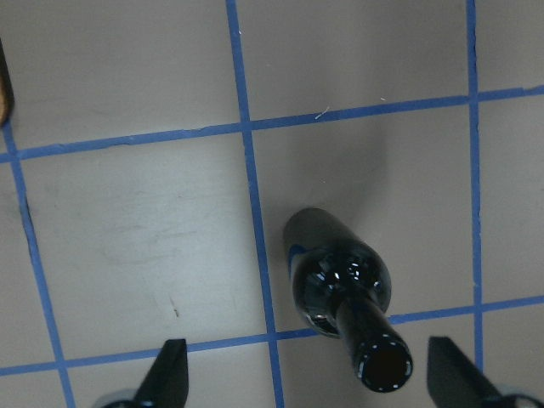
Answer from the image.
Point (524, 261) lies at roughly 44.7 cm from the camera.
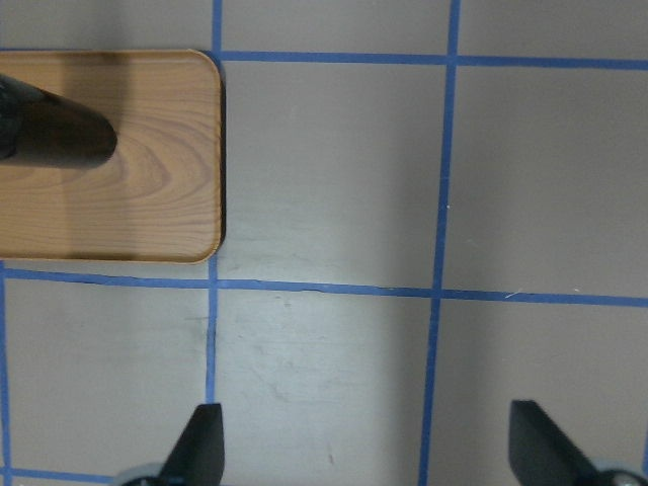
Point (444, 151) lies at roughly 48.3 cm from the camera.
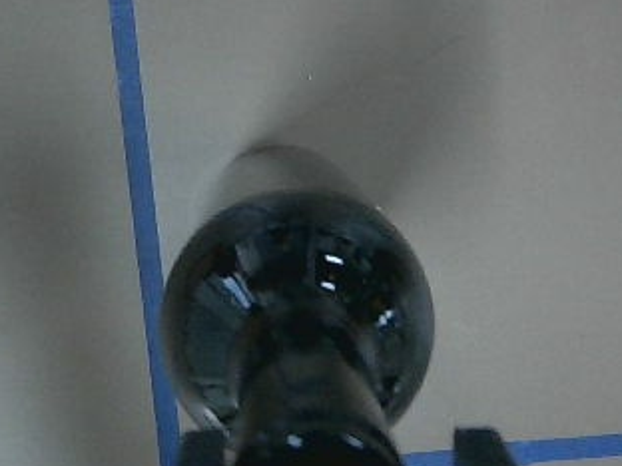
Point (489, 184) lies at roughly 39.0 cm from the camera.
